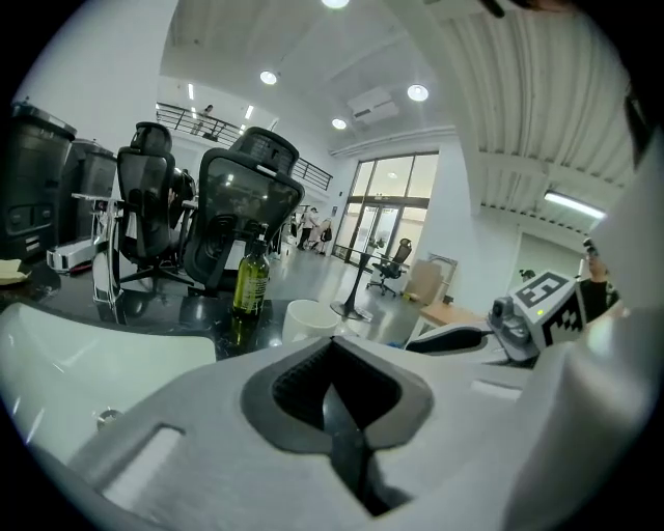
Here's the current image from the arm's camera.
(1) How far is the spot at (432,271) from where the picture was taken? No need to be exact. Use a full sentence.
Solution: The image puts the spot at (432,271) at a depth of 3.5m.
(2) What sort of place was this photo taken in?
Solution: It looks like a bright, open office or workshop with white walls and a high ceiling.
(3) Determine the additional camera distance of the spot at (339,225) over the spot at (427,274). No need to be exact. Use a full sentence.
Solution: The extra depth of the spot at (339,225) over the spot at (427,274) is 2.7m.
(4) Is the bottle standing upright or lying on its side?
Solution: Upright
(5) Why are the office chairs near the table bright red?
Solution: They aren't red; the office chairs near the table are black.
(6) Which of these two is further from the camera: the mug at (307,318), the spot at (241,235)? Use a full sentence.
Solution: Between the mug at (307,318) and the spot at (241,235), the object deeper in the scene is the spot at (241,235).
(7) How far into the scene is the spot at (298,144), counting from the camera? No need to be exact. Tell me briefly.
Solution: From the lens, the spot at (298,144) is about 5.0m away.
